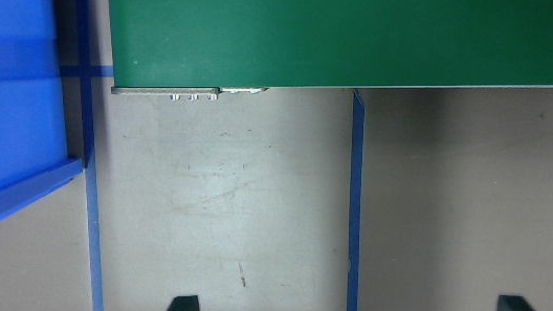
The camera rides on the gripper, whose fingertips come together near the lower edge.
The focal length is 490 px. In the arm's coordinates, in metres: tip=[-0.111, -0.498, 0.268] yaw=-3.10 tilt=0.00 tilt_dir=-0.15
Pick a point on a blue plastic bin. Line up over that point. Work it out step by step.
Blue plastic bin: pixel (24, 162)
Going straight down, the gripper lands at: (332, 160)
Gap right in the image ≈ -0.233 m
Gap up in the image ≈ 0.016 m
Image right, in the arm's axes = (cos(yaw), sin(yaw)) = (cos(-3.10), sin(-3.10)) = (-0.999, -0.042)
Image up, in the arm's axes = (-sin(yaw), cos(yaw)) = (0.042, -0.999)
Move = gap right × image right + gap up × image up = -0.233 × (-0.999, -0.042) + 0.016 × (0.042, -0.999) = (0.233, -0.006) m
New position = tip + move = (-0.111, -0.498) + (0.233, -0.006) = (0.122, -0.504) m
Length of the move = √(0.233² + (-0.006)²) = 0.233 m
Lined up before moving (within 0.02 m)? 0.233 ≥ 0.02, so no
